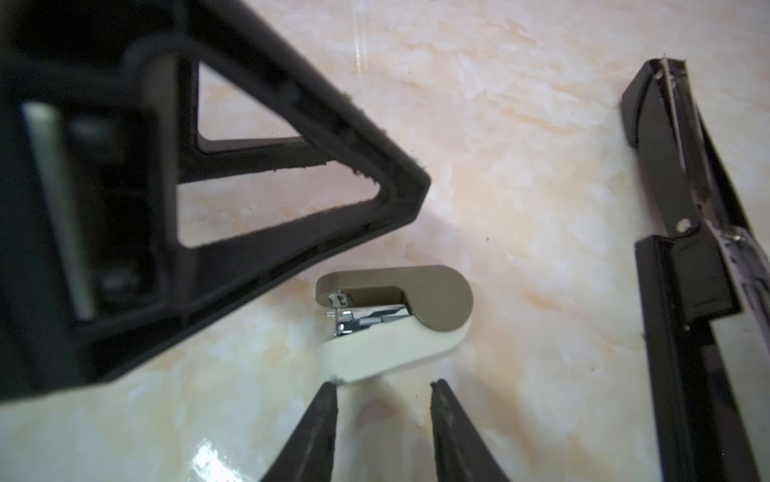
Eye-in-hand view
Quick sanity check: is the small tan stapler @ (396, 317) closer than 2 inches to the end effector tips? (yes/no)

Yes

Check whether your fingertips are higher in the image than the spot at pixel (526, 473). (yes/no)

Yes

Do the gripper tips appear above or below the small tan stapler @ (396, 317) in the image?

Below

